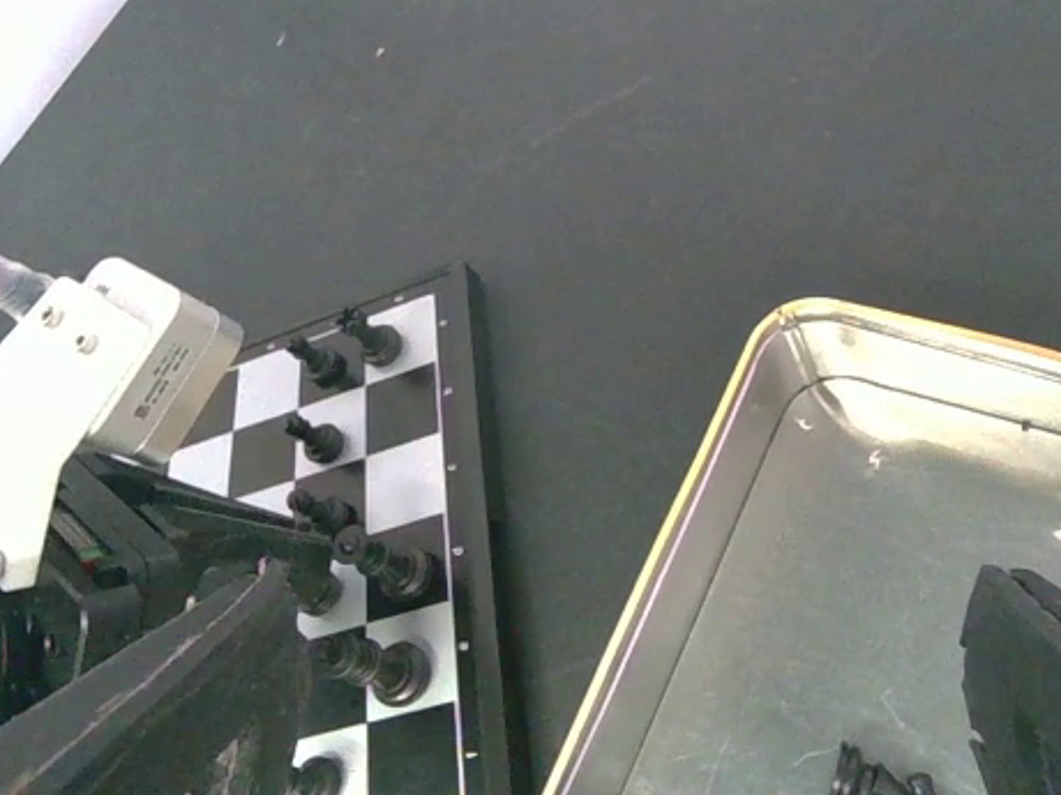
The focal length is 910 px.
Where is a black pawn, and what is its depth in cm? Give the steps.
Position in the image: (326, 365)
Edge pixels: (301, 337), (339, 381)
Apparent size = sqrt((339 - 301)^2 + (381 - 337)^2) = 58 px
Real size ≈ 2.3 cm
Depth = focal length * real size / apparent size = 910 * 2.3 / 58 = 36.1 cm
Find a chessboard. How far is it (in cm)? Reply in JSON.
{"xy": [427, 766], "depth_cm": 27.1}
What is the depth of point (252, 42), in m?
0.55
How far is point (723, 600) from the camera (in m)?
0.28
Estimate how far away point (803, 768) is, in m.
0.25
